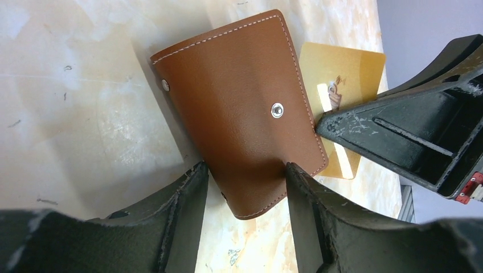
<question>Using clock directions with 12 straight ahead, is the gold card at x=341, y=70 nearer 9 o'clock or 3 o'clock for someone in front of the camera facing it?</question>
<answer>9 o'clock</answer>
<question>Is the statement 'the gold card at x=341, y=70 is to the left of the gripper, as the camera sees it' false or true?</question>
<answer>false</answer>
